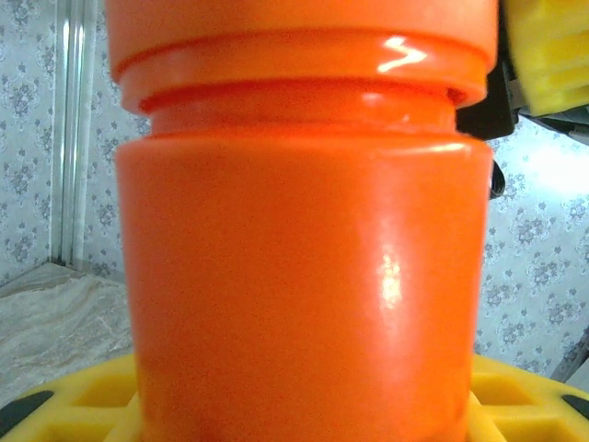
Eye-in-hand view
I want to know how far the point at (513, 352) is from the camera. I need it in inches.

27

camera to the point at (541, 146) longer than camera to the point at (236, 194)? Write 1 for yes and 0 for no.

1

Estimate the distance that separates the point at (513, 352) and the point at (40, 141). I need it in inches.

37

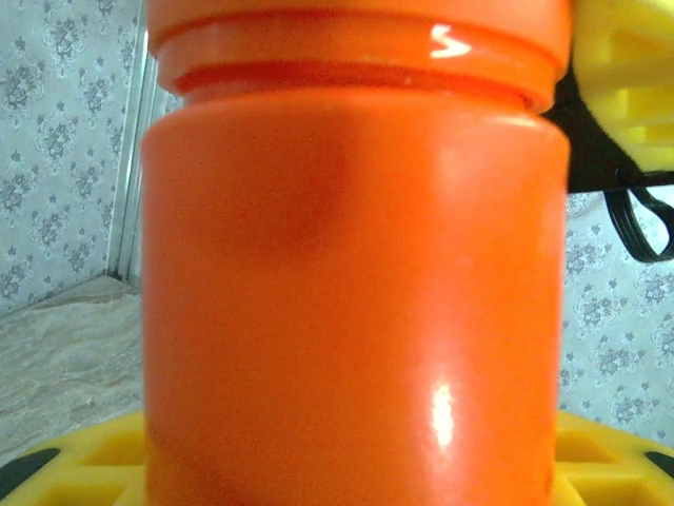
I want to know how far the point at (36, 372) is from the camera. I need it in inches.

19

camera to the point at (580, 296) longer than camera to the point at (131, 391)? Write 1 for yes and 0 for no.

1

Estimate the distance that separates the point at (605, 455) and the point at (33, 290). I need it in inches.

29

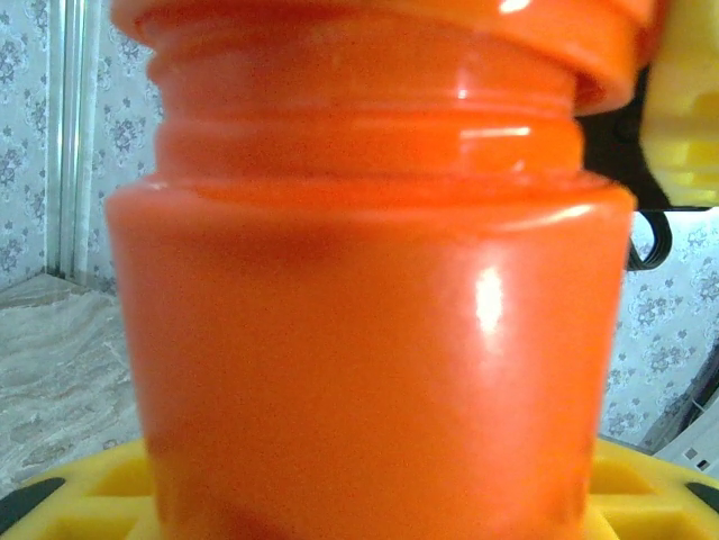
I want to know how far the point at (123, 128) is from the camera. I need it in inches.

25

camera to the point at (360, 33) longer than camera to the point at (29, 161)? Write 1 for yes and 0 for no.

0

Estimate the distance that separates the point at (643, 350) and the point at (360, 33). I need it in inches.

30

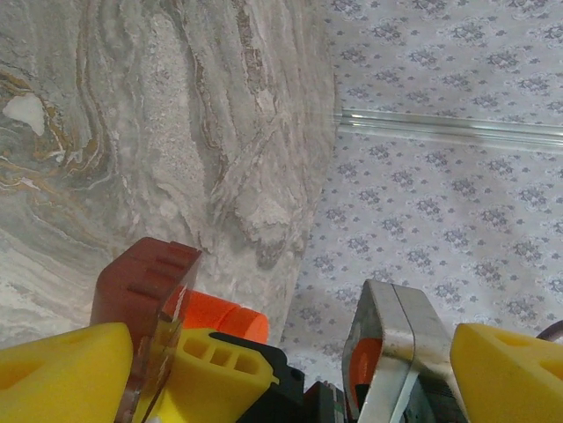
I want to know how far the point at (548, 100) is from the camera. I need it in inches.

26

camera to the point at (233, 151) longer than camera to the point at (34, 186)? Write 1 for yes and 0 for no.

1

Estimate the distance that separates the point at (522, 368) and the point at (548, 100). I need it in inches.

30

